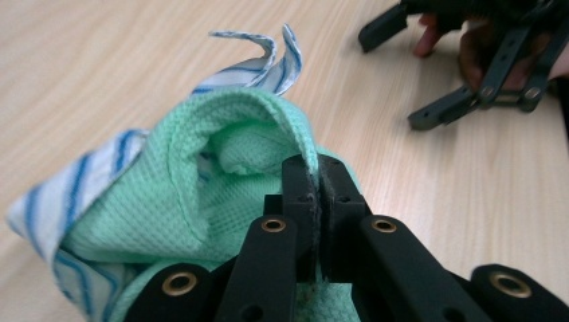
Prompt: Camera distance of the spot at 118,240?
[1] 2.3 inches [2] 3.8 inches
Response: 2

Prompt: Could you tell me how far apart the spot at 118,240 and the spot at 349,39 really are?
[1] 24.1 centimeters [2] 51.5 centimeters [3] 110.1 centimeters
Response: 1

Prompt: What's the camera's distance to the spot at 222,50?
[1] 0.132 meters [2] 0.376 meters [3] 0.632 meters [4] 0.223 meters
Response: 4

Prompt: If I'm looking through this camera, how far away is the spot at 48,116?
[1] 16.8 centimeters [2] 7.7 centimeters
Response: 1

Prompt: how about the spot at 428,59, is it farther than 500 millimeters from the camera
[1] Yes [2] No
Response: 2

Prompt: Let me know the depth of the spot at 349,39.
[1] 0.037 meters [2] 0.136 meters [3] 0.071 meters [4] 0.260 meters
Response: 4

